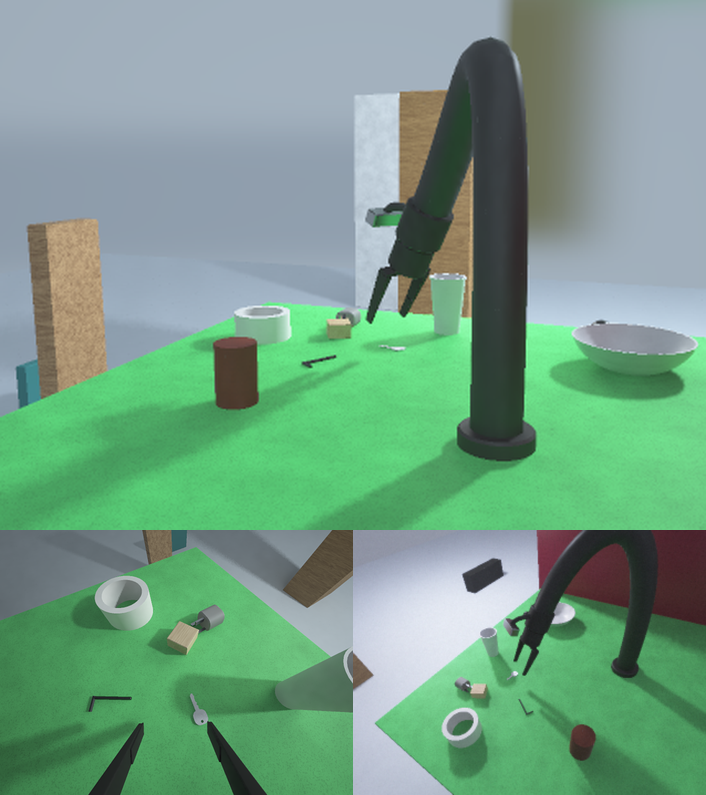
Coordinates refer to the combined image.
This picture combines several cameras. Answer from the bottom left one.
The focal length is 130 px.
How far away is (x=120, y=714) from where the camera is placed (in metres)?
0.20

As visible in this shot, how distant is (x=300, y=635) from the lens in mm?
258

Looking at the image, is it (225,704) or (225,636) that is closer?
(225,704)

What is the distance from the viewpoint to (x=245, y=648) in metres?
0.25

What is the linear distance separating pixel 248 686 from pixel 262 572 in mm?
1730

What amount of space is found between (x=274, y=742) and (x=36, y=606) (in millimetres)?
1903

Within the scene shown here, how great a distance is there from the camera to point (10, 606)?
1204 mm

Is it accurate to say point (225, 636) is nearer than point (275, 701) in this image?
No

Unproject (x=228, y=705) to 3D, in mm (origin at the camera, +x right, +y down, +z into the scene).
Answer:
(84, 70, 206)

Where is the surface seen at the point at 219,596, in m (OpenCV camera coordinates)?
(0.104, -0.159, 0.303)

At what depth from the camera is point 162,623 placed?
273 millimetres

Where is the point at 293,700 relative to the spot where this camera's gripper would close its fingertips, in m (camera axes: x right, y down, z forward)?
(0.166, -0.018, 0.041)

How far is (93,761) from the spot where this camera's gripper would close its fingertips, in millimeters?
140

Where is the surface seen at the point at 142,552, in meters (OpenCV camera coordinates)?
(-0.411, -1.328, 1.533)

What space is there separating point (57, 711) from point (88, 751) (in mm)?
85

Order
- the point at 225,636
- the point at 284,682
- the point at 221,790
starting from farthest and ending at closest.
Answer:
the point at 225,636, the point at 284,682, the point at 221,790

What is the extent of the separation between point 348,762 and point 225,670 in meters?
0.20

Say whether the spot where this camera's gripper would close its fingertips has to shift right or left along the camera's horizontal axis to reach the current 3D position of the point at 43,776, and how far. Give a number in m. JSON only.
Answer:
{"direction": "left", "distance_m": 0.179}

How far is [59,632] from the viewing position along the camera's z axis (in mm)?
266

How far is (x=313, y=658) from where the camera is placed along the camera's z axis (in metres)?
0.24

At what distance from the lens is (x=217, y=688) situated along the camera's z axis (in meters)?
0.22

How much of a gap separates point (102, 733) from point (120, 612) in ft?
0.65

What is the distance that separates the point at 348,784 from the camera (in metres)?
0.17

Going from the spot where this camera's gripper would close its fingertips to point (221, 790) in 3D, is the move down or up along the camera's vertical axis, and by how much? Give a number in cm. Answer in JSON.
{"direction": "down", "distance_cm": 9.6}

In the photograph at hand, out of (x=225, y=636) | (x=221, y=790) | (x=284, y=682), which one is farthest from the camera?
(x=225, y=636)

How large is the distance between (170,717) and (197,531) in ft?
7.92
